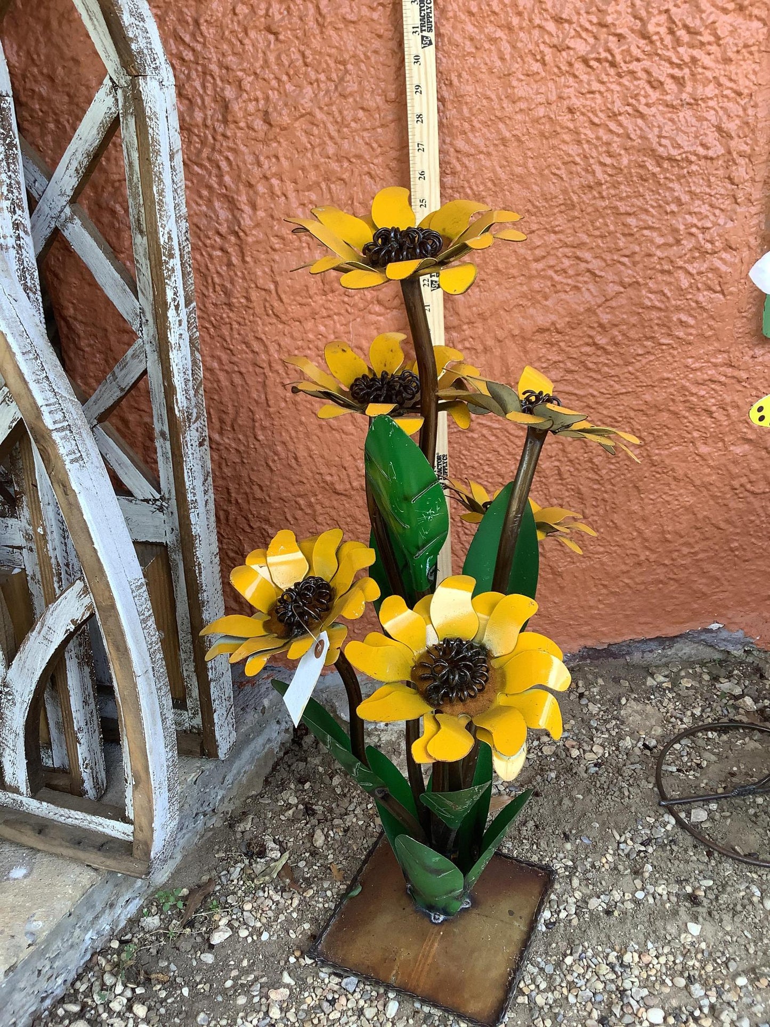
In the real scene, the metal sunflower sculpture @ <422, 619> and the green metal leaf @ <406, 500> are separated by 10.4 cm, point to point.
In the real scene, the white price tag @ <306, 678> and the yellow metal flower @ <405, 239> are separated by 37.0 cm, point to point.
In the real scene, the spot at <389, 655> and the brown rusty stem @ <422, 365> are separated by 25.7 cm, point to point.
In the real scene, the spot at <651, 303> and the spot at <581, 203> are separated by 16.7 cm, point to point.
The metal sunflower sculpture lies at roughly 84.2 cm from the camera.
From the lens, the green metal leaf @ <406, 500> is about 85.0 cm away.
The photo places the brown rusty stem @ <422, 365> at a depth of 86.8 cm.
